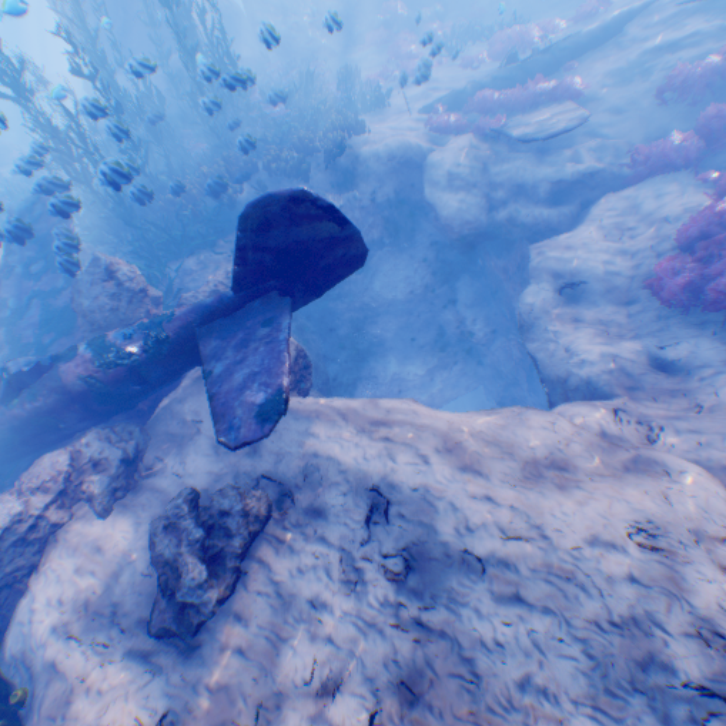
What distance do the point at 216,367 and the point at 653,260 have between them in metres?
8.75

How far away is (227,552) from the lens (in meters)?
5.17

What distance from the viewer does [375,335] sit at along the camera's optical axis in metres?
15.9

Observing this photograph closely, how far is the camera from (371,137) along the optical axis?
1497 centimetres

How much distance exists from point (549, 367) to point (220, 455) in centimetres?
617

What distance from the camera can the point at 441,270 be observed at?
15.1m

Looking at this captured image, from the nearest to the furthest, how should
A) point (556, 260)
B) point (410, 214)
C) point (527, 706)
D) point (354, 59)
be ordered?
point (527, 706) → point (556, 260) → point (410, 214) → point (354, 59)

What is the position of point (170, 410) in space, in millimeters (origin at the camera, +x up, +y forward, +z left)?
(-780, 7707, 3298)

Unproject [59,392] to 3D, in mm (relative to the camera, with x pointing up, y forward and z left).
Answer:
(-471, 7227, 4954)

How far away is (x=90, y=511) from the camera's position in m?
6.55

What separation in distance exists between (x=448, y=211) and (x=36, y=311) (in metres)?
10.8

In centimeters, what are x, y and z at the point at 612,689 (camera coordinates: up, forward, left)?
(-271, 418, -208)

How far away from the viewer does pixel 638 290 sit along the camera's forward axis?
924 cm

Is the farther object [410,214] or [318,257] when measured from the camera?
[410,214]

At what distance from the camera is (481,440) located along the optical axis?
6.02m

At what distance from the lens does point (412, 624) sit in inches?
197

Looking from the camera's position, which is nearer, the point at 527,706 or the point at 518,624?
the point at 527,706

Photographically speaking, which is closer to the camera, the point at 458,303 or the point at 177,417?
the point at 177,417

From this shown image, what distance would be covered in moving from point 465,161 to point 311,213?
29.1 feet

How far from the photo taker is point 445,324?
51.5 ft

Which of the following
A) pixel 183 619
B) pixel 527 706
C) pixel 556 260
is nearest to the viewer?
pixel 527 706

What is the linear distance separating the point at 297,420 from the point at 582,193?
33.1 ft

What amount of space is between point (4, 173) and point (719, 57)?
34419mm
